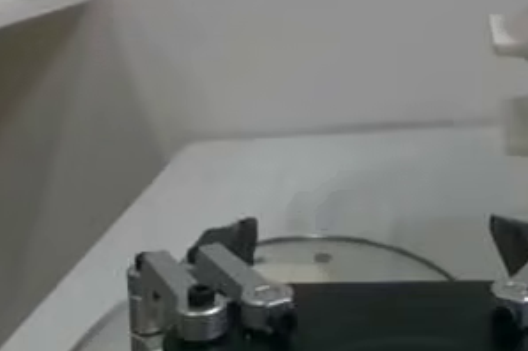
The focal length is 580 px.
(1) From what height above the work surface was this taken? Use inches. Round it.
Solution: 11 inches.
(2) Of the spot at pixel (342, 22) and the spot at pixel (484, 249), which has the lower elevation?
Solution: The spot at pixel (484, 249).
